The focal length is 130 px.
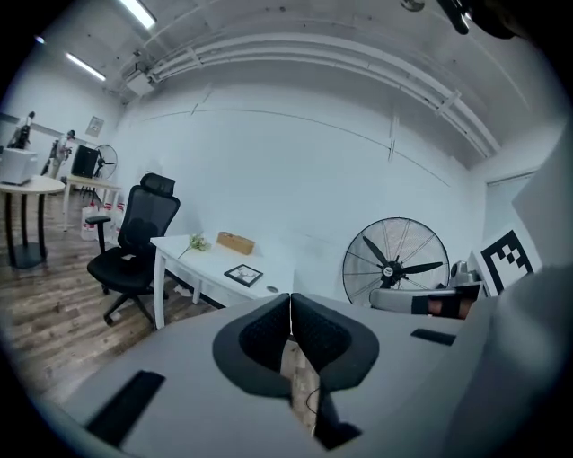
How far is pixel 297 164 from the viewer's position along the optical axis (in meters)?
1.110

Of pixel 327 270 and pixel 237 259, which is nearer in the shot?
pixel 237 259

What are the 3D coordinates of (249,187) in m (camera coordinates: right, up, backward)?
(-0.335, 0.376, -1.165)

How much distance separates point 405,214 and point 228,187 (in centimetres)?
165.6

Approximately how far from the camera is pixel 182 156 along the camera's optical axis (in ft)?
4.185

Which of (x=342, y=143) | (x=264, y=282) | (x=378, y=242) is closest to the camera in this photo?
(x=264, y=282)

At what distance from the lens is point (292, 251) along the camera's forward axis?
3.693 feet

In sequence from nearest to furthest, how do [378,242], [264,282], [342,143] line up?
[264,282], [378,242], [342,143]

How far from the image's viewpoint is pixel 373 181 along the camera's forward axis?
40.55 inches

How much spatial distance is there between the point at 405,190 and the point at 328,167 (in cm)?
76.4

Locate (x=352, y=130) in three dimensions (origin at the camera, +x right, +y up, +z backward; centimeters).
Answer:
(62.4, 93.4, -104.1)

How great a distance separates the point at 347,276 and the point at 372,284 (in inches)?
8.42

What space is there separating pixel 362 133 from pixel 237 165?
1234mm

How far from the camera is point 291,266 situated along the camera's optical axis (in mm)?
1125

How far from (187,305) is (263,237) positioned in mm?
1065

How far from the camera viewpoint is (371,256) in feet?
2.968

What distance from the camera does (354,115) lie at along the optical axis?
1.036 metres

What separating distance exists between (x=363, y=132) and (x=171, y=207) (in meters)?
1.884

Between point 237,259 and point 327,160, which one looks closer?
point 237,259

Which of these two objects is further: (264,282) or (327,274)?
(327,274)

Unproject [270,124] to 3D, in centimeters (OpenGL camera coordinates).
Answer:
(-15.6, 103.2, -113.6)

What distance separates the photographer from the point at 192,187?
124.9 cm

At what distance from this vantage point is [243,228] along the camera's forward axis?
1.175 metres
